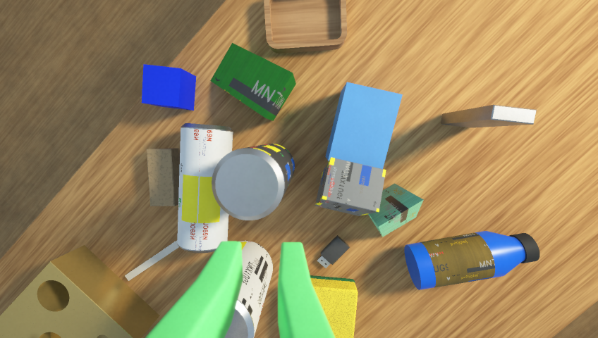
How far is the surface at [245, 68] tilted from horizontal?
About 34 deg.
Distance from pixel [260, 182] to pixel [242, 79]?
About 14.7 cm.
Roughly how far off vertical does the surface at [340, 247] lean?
About 90 deg.
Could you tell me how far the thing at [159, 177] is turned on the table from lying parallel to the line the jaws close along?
About 88 deg.
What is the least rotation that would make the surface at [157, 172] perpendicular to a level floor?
About 90 deg.
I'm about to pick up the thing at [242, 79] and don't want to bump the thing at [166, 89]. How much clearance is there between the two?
About 1.7 cm.
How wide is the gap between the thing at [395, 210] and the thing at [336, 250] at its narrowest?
About 3.9 cm.
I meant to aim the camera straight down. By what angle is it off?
About 7 deg.
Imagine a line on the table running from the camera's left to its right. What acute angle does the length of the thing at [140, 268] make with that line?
About 34 deg.
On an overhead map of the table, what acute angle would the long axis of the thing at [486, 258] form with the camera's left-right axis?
About 12 deg.
